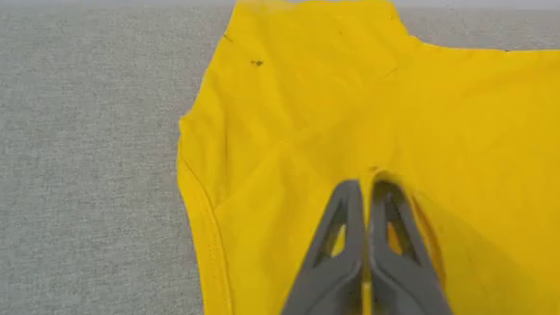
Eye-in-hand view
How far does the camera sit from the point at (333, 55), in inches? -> 13.3 in.
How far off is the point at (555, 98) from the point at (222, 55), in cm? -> 23.5 cm.
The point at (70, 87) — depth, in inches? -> 12.4 in.
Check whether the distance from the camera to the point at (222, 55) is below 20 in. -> Yes.
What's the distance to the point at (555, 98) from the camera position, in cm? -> 30.9 cm.
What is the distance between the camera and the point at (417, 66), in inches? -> 12.9 in.
